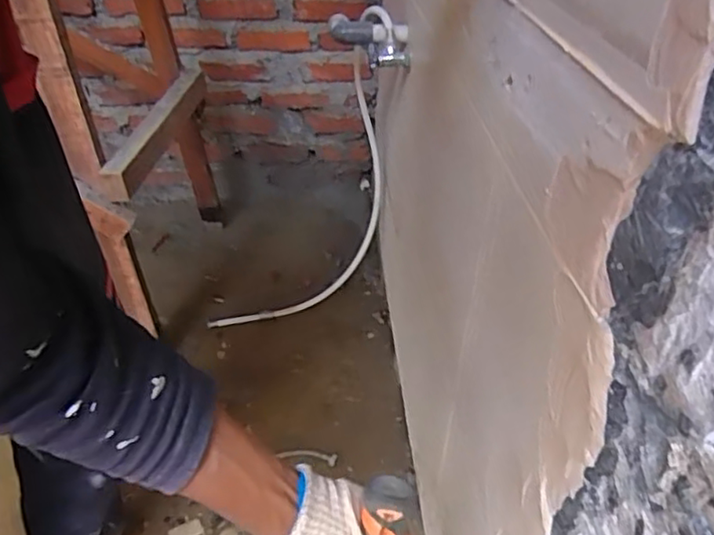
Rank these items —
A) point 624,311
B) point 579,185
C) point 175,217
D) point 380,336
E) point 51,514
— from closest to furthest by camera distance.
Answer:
point 624,311 < point 579,185 < point 51,514 < point 380,336 < point 175,217

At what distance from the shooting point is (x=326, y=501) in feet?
1.48

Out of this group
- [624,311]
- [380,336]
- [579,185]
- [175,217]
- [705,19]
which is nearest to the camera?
[705,19]

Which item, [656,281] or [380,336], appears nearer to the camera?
[656,281]

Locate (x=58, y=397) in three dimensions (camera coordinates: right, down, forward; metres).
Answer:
(-0.166, 0.072, 0.346)

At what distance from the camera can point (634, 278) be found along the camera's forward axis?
0.34 meters

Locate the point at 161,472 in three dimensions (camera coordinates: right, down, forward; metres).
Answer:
(-0.122, 0.128, 0.389)

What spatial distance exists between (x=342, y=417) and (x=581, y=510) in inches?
32.98

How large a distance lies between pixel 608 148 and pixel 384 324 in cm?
107.2

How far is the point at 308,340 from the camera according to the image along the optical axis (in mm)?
1353

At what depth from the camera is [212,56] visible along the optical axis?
5.089ft

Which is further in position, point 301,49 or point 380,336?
point 301,49

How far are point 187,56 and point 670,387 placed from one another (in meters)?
1.47

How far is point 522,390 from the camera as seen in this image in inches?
20.11

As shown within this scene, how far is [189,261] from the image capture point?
1.58m

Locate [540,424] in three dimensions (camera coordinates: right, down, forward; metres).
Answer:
(0.137, 0.118, 0.466)

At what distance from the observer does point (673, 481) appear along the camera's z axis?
32.0cm

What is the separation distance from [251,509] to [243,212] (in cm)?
135.8

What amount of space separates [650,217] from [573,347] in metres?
0.12

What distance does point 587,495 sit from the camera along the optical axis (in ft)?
1.36

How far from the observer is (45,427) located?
0.35 m

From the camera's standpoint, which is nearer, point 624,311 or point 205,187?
point 624,311

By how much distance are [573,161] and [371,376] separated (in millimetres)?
952
